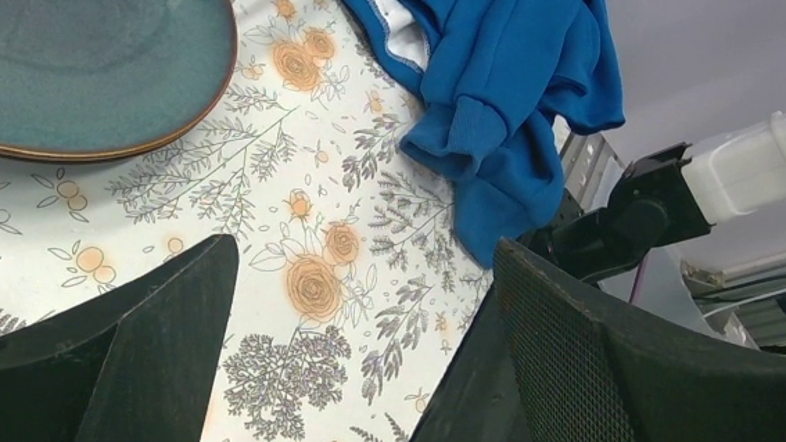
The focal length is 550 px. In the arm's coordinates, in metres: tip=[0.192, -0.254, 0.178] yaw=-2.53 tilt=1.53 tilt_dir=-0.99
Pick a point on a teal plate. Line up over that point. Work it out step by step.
Teal plate: at (86, 24)
Spot straight below the gripper: (143, 379)
Offset right in the picture ≈ -0.085 m
Offset up in the picture ≈ 0.163 m
Picture right, in the arm's axes = (cos(yaw), sin(yaw)) = (cos(-2.53), sin(-2.53)) = (-0.819, -0.574)
Picture up, in the arm's axes = (-sin(yaw), cos(yaw)) = (0.574, -0.819)
Move = offset right × picture right + offset up × picture up = -0.085 × (-0.819, -0.574) + 0.163 × (0.574, -0.819) = (0.163, -0.085) m
New position = tip + move = (0.192, -0.254) + (0.163, -0.085) = (0.355, -0.339) m
Distance to move = √(0.163² + (-0.085)²) = 0.184 m
Already lined up (within 0.02 m)? 0.184 ≥ 0.02, so no
